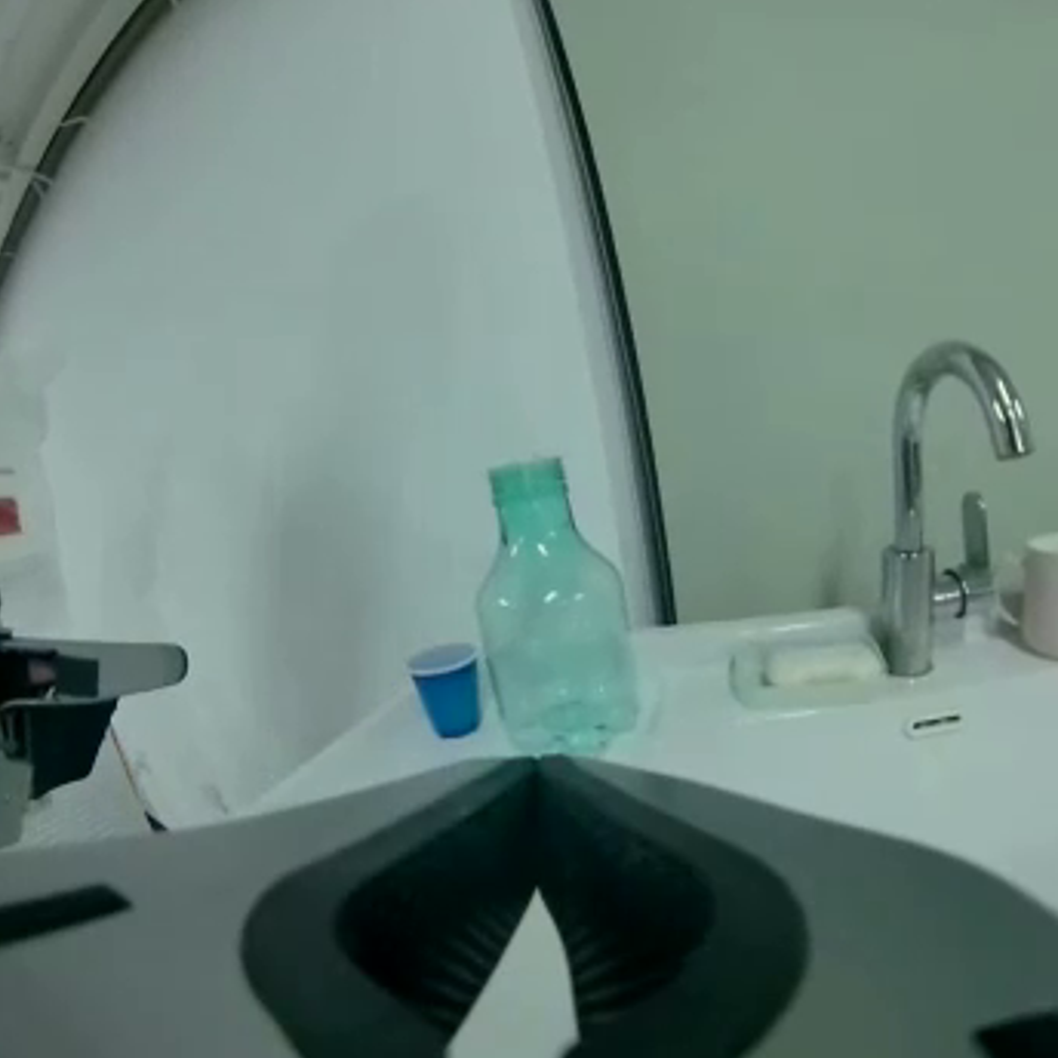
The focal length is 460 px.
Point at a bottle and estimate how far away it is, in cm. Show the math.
Location: (552, 601)
Edge pixels: (482, 616), (625, 599)
Size in pixels = √((625 − 482)² + (616 − 599)²) = 144 px
Actual size ≈ 12.0 cm
Depth = focal length × actual size / size in pixels = 460 × 12.0 / 144 = 38.3 cm
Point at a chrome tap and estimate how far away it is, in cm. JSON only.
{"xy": [921, 595], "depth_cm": 31.4}
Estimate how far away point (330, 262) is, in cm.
57.0
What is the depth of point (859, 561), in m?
0.49
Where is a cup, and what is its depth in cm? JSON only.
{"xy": [441, 672], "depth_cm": 42.6}
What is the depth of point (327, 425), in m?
0.61
